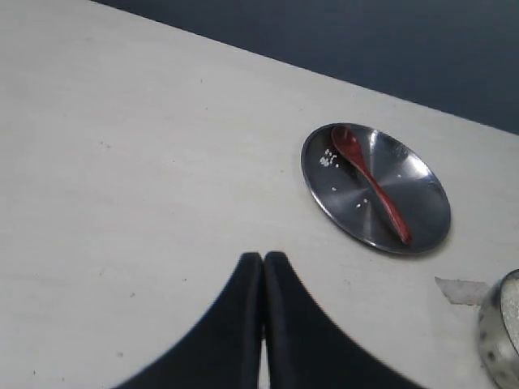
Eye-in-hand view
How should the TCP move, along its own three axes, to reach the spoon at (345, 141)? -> It's 111 mm to the right, 66 mm down and 398 mm forward in the gripper's frame.
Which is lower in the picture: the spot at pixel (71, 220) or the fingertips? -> In the picture, the fingertips appear lower than the spot at pixel (71, 220).
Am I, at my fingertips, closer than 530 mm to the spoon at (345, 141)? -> Yes
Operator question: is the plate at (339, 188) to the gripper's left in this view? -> No
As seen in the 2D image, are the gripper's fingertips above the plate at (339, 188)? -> No.
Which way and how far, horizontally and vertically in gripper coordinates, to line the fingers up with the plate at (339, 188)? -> The in-plane displacement from the gripper axis to the plate at (339, 188) amounts to 95 mm to the right and 108 mm down.
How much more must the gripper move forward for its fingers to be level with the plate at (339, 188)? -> Roughly 338 mm ahead of the tips.
